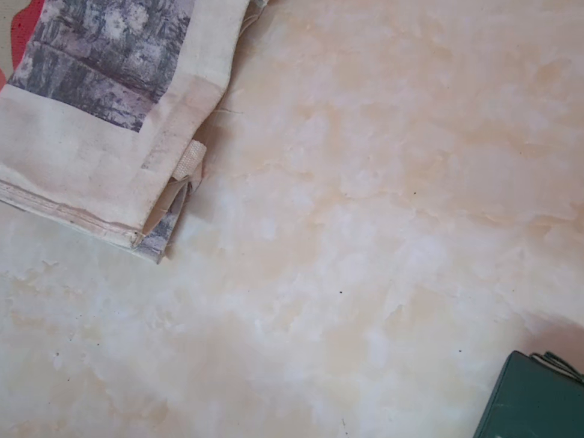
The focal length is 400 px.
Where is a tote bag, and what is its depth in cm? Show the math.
Pixel: (127, 77)
Edge pixels: (39, 17), (223, 93)
Size in the image = √((223 − 39)² + (93 − 17)²) = 199 px
Actual size ≈ 17.9 cm
Depth = focal length × actual size / size in the image = 400 × 17.9 / 199 = 36.0 cm
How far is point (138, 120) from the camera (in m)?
0.355
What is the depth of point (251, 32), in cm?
39.3
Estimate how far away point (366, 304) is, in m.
0.286
